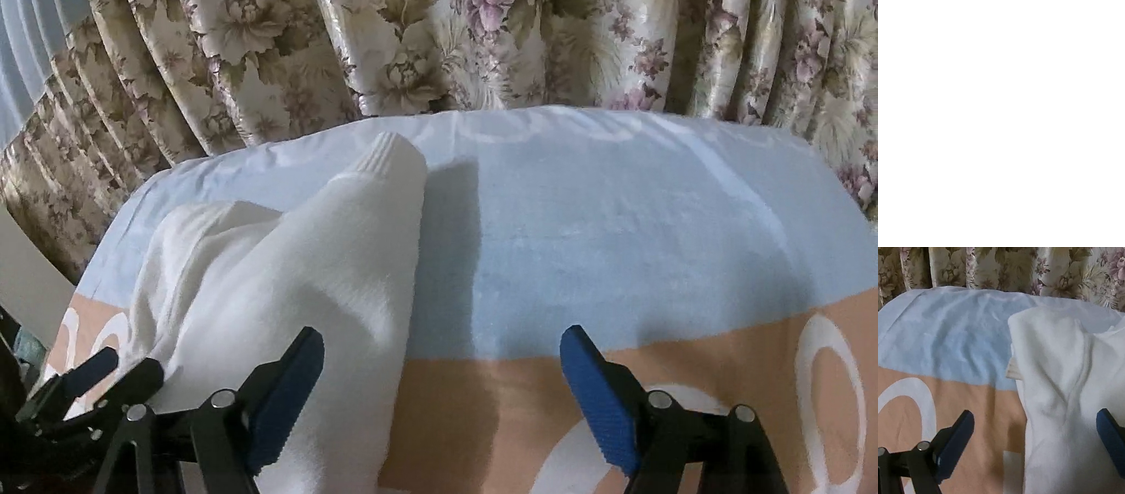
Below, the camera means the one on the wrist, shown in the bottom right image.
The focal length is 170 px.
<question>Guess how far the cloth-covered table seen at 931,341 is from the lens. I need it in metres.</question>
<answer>Somewhere near 0.231 m.</answer>
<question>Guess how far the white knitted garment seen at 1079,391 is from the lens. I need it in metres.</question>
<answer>Somewhere near 0.127 m.</answer>
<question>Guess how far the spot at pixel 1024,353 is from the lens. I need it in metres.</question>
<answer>Somewhere near 0.144 m.</answer>
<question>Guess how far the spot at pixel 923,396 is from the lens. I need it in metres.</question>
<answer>Somewhere near 0.175 m.</answer>
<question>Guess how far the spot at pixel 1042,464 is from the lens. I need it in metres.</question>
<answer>Somewhere near 0.102 m.</answer>
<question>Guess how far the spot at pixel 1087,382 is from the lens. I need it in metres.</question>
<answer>Somewhere near 0.132 m.</answer>
